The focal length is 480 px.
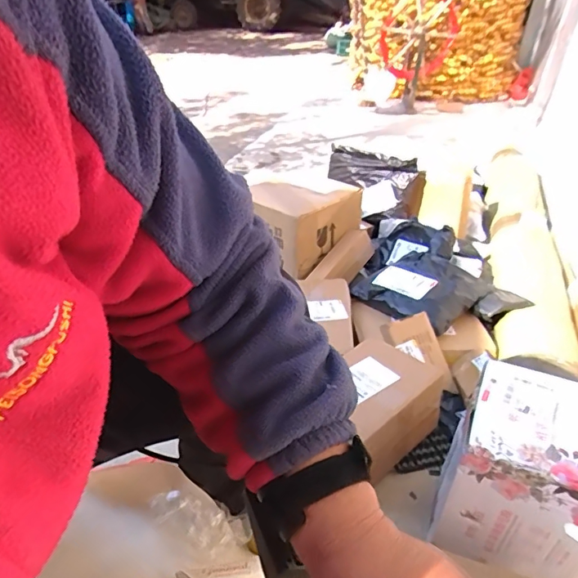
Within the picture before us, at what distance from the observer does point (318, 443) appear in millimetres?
295

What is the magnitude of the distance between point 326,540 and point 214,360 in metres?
0.129

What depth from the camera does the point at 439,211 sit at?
5.053ft

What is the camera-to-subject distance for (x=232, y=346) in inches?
12.26

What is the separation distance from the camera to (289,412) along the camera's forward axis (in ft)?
0.956

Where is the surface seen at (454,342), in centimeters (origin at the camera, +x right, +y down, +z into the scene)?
(36.8, 12.0, 107.9)

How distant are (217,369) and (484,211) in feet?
5.331

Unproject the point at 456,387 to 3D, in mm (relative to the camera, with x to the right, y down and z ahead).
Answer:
(329, 194, 947)

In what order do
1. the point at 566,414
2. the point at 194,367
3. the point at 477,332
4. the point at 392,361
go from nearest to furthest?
the point at 194,367
the point at 566,414
the point at 392,361
the point at 477,332

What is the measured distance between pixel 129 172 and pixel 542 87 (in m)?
2.717

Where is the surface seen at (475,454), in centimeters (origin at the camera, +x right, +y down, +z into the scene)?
(21.3, 18.9, 54.5)

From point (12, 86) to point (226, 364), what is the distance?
0.199m

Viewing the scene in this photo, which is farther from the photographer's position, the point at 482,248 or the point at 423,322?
the point at 482,248

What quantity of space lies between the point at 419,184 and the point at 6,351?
1401 millimetres

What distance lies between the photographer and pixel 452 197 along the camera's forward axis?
1.506 metres

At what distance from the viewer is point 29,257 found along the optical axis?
0.544 feet

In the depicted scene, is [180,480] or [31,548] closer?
[31,548]

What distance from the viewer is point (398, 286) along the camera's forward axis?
1105 mm

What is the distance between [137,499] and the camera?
609 millimetres

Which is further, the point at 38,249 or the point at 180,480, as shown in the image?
the point at 180,480

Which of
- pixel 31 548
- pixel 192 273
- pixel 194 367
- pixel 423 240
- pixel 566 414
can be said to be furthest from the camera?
pixel 423 240

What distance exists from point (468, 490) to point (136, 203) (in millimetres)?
536

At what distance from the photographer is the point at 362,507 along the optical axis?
0.940 ft
